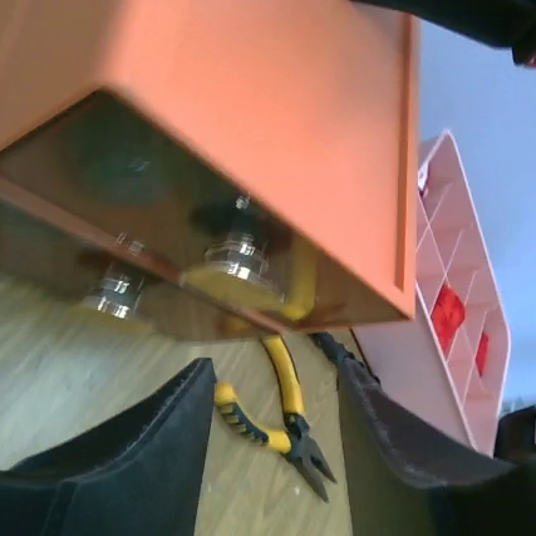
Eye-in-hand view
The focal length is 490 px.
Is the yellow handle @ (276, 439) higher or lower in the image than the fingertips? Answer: The yellow handle @ (276, 439) is lower in the image.
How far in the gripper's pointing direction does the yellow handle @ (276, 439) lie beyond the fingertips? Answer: Around 2.7 inches forward.
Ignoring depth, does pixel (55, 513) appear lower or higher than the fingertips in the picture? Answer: Pixel (55, 513) is lower in the picture.
